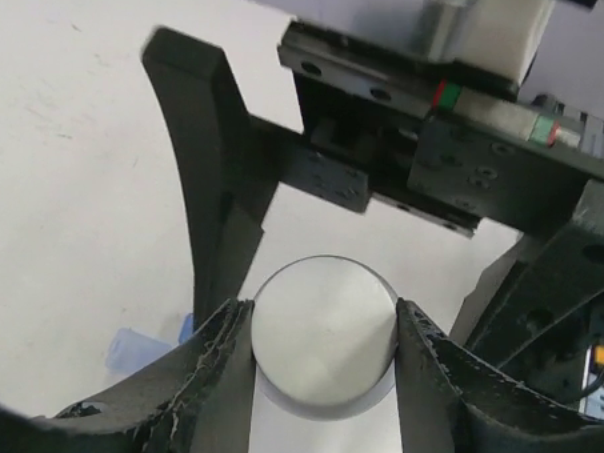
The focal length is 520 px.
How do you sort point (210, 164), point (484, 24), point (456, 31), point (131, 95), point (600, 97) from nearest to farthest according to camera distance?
point (456, 31), point (484, 24), point (210, 164), point (131, 95), point (600, 97)

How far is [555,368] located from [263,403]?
9.37 inches

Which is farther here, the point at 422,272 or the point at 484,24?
the point at 422,272

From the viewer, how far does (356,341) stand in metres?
0.135

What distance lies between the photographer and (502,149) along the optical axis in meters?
0.121

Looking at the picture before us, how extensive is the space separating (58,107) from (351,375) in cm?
46.0

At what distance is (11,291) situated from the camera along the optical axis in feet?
1.291

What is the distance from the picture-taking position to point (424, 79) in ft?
0.413

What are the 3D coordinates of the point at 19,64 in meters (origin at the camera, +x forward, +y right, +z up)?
(0.521, -0.272, 0.156)

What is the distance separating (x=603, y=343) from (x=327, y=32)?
431 millimetres

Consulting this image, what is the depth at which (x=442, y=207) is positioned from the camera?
0.582 ft

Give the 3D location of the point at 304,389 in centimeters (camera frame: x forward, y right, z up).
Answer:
(13.2, 0.1, -4.2)

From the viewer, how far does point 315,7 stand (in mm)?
82

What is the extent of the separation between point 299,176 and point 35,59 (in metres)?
0.448

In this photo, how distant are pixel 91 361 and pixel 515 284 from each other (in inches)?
12.75

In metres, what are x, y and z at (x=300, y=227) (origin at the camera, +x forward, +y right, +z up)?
(0.462, -0.001, -0.001)

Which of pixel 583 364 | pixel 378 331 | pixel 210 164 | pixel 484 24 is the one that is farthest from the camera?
pixel 583 364

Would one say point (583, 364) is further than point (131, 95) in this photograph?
No

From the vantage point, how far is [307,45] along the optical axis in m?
0.134

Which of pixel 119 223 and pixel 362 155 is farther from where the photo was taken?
pixel 119 223

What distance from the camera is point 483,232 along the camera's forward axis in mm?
488

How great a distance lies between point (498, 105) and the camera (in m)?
0.122

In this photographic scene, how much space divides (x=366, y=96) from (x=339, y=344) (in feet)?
0.212
